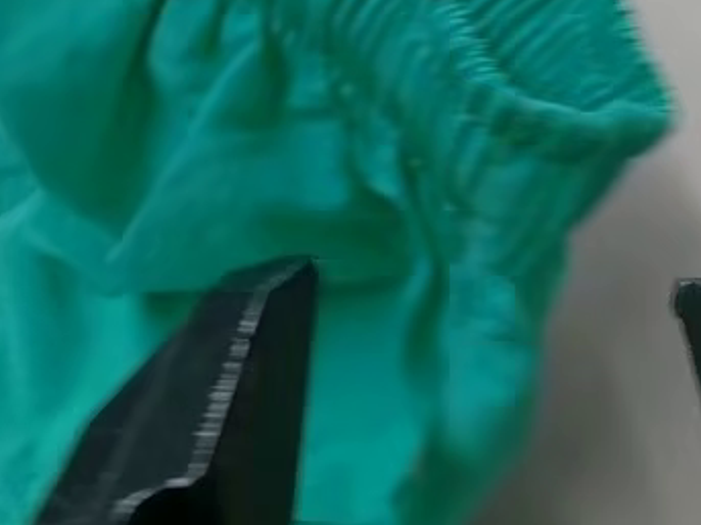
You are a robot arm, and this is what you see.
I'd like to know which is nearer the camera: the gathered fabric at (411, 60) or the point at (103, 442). point at (103, 442)
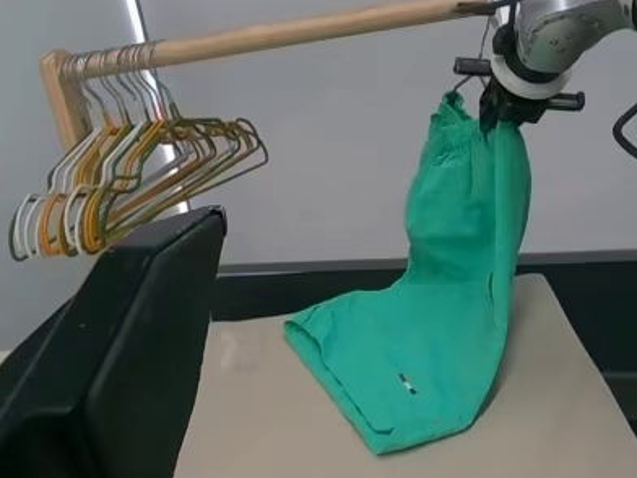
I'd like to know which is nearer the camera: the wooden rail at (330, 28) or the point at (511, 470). point at (511, 470)
